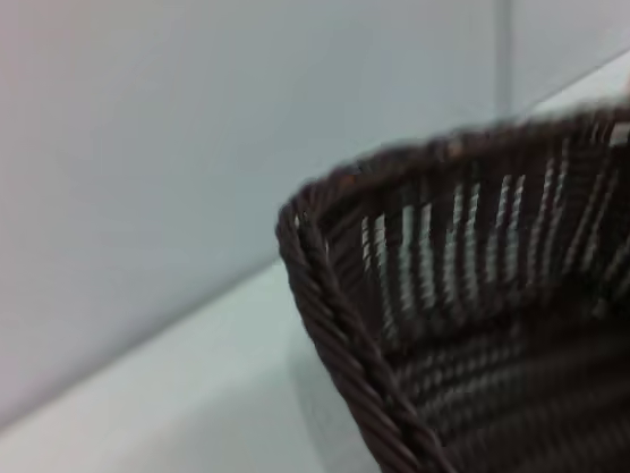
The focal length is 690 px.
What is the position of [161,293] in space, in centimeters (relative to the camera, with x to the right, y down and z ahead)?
(-9.7, 3.6, 43.7)

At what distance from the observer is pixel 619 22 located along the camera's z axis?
0.58 meters

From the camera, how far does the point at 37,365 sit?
0.41 metres

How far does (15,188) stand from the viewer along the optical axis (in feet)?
1.13

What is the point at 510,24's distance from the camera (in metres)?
0.50

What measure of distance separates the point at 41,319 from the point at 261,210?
0.487 ft

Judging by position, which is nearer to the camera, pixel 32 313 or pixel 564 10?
pixel 32 313

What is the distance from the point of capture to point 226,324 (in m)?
0.44

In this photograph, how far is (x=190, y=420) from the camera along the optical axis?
15.40 inches

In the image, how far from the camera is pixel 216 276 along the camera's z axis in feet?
1.50

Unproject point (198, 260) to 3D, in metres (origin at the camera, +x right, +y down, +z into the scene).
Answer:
(-0.075, 0.015, 0.442)

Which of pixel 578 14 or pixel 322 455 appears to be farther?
pixel 578 14

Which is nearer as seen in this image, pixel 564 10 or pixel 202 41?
pixel 202 41

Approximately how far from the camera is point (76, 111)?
1.122ft

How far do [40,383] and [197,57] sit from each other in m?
0.22

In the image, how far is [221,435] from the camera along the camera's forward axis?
1.249 feet

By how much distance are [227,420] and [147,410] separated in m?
0.05

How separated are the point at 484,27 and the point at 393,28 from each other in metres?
0.09

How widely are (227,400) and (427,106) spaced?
24.5 centimetres

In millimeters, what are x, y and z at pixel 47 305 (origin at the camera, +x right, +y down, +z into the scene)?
(-153, 39, 393)

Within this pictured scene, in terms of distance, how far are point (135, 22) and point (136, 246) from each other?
0.13m
